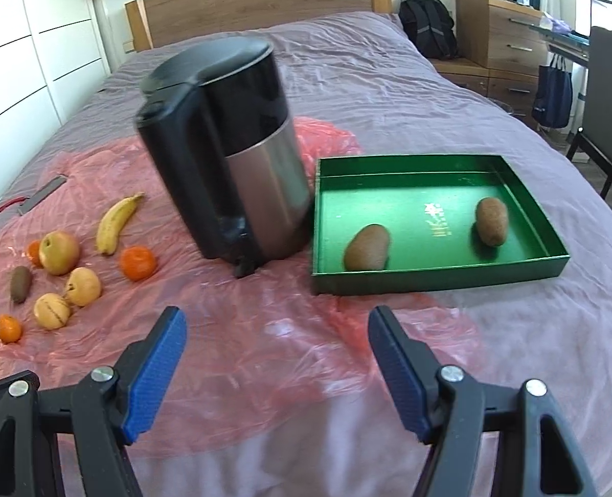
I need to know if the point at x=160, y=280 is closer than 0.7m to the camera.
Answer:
Yes
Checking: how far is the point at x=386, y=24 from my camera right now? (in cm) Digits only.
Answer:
124.6
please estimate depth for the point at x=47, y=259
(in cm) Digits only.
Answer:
35.2
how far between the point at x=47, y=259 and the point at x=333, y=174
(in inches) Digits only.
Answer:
17.8
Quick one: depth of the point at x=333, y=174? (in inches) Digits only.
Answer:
17.9
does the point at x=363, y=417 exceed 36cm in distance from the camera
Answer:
No
